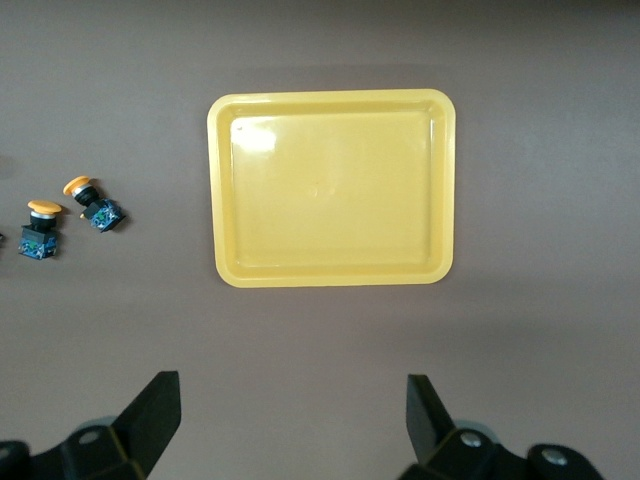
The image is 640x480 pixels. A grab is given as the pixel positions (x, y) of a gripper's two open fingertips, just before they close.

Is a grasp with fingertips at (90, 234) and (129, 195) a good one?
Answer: Yes

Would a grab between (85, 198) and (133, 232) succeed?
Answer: No

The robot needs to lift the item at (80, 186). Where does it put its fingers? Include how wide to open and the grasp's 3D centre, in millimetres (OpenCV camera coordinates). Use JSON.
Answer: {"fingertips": [[80, 218], [112, 187]], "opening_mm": 68, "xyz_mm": [-328, -56, 557]}

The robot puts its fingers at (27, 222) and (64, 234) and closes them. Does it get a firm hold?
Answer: Yes

